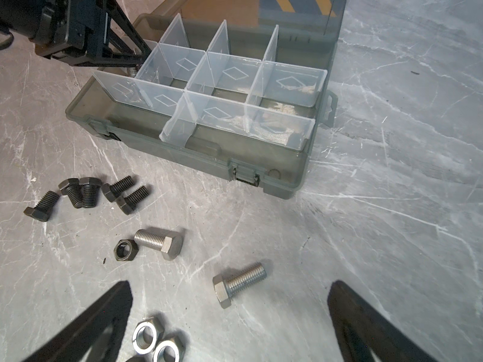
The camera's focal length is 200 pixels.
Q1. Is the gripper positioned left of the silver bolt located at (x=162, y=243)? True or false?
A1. False

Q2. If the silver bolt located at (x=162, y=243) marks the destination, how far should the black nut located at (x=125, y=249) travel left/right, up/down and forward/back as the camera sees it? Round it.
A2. 5 centimetres right, then 1 centimetre up, then 2 centimetres back

